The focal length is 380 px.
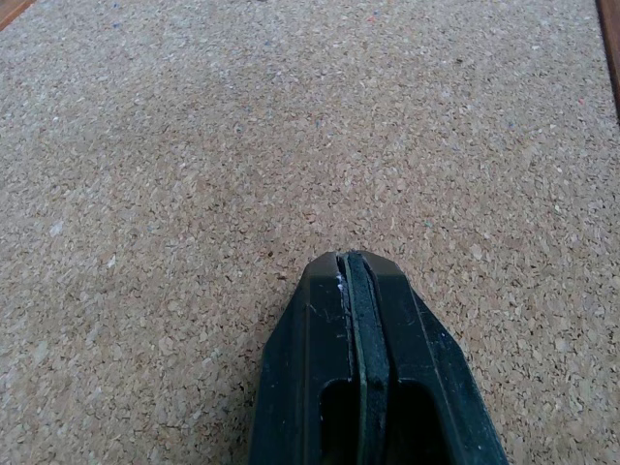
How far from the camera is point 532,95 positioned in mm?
137

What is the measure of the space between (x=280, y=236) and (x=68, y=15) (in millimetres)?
164

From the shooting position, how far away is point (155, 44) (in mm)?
165

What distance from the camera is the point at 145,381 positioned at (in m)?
0.093

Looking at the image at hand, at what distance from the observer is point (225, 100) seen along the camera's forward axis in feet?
0.473

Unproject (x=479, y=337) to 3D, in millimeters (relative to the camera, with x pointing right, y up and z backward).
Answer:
(42, -26, -95)

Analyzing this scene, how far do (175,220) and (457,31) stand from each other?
0.452ft

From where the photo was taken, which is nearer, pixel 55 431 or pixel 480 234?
pixel 55 431

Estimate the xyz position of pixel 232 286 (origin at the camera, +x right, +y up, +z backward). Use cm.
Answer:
(-2.1, -1.4, -10.5)

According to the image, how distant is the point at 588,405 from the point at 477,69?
119 mm

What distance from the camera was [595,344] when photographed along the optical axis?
93 mm

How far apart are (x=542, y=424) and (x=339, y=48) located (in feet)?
0.475

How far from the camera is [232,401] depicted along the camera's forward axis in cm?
9.0

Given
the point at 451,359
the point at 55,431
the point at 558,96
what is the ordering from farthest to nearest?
the point at 558,96 → the point at 55,431 → the point at 451,359

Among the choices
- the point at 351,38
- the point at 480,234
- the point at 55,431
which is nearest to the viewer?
the point at 55,431

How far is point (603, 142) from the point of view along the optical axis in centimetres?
12.5

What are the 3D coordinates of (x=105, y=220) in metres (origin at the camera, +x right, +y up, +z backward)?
(-0.064, 0.005, -0.119)

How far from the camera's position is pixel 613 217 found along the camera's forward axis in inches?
4.34

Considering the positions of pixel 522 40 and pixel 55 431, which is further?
pixel 522 40

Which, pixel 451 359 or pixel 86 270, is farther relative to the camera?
pixel 86 270

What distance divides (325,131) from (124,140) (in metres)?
0.072

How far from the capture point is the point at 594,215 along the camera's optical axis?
0.364ft

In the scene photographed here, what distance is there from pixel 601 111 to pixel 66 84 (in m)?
0.203
